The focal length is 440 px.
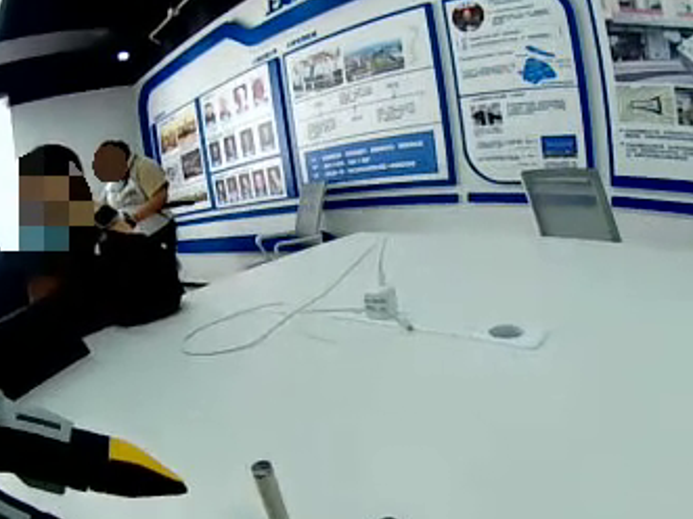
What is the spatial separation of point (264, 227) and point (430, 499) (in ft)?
11.077

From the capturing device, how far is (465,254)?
34.86 inches

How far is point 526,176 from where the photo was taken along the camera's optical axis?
132.8cm

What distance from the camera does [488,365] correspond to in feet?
1.312

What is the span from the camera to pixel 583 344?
412 mm

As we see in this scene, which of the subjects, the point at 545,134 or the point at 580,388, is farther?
the point at 545,134

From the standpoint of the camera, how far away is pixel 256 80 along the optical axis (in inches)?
123.23

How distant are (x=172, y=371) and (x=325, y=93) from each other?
2575mm

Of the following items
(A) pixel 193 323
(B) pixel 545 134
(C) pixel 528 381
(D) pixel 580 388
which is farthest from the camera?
(B) pixel 545 134

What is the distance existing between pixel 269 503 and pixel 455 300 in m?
0.455

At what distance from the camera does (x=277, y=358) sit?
0.495 metres

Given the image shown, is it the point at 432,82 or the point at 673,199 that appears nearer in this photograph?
the point at 673,199

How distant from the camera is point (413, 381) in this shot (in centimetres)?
39.3

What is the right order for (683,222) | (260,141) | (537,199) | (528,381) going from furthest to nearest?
1. (260,141)
2. (683,222)
3. (537,199)
4. (528,381)

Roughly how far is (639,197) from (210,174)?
333.1cm

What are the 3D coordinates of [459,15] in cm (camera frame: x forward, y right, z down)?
(204.3, 56.3, -133.1)

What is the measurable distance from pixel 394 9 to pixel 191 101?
2207mm

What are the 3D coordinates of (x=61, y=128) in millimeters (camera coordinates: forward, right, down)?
(3820, -2967, -1530)

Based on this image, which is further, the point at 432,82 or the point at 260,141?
the point at 260,141

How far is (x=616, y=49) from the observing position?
158.7 cm

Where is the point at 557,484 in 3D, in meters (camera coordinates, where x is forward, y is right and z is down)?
(0.225, 0.133, 0.136)

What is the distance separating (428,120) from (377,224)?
0.752 meters

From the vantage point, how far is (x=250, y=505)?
0.252m
